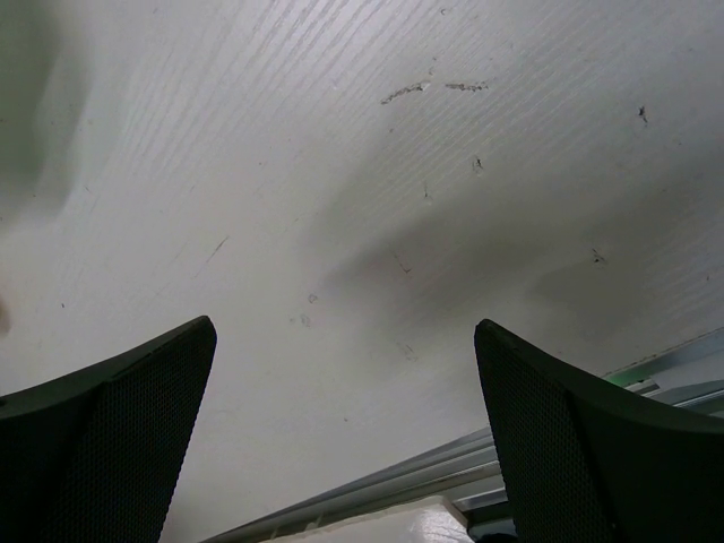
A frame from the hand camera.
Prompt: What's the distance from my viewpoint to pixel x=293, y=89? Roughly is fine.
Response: 6 in

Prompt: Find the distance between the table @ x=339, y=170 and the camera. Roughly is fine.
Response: 7 in

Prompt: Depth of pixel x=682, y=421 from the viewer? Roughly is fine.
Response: 3 in

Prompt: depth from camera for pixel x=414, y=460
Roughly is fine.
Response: 10 in

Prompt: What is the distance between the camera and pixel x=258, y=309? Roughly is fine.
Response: 9 in

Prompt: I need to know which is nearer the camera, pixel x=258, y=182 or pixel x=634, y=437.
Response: pixel x=634, y=437

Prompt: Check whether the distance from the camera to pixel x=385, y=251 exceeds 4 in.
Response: yep

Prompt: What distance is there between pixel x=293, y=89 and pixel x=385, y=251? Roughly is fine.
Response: 3 in

